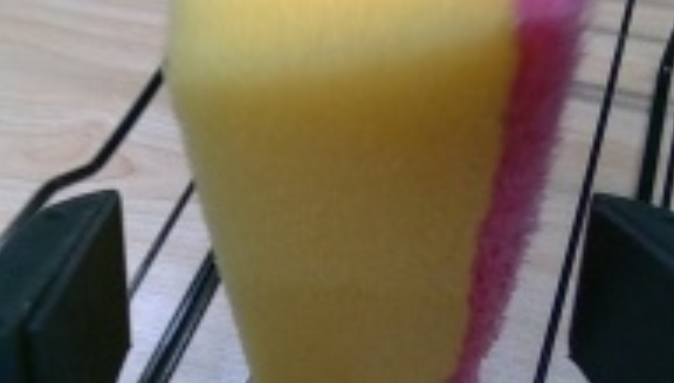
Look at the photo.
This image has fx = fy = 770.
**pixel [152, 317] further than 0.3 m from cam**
no

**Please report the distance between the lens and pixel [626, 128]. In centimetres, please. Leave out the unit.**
23.1

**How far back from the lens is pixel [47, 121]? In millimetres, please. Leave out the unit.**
249

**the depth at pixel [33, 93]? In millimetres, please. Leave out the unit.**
258

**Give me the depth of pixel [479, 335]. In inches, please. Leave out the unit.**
3.3

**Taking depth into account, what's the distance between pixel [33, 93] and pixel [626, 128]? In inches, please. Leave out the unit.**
7.6

